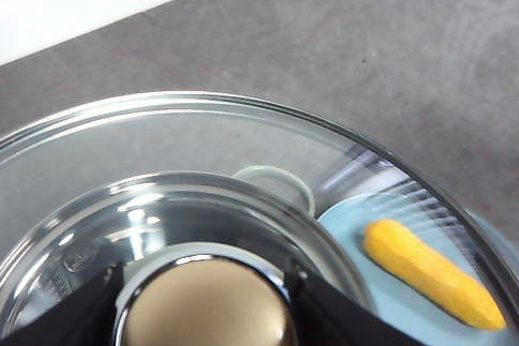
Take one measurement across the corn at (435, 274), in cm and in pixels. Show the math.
Actual size ≈ 3.8 cm
Edges: (421, 294), (448, 259)
Apparent size = √((448 − 421)² + (294 − 259)²) = 44 px
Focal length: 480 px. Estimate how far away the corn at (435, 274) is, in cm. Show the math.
Distance from the camera = focal length × actual size / apparent size = 480 × 3.8 / 44 = 41.5 cm
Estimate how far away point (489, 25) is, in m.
0.72
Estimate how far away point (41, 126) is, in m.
0.19
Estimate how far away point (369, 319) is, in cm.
9.6
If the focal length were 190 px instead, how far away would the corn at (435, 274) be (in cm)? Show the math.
Distance from the camera = focal length × actual size / apparent size = 190 × 3.8 / 44 = 16.4 cm
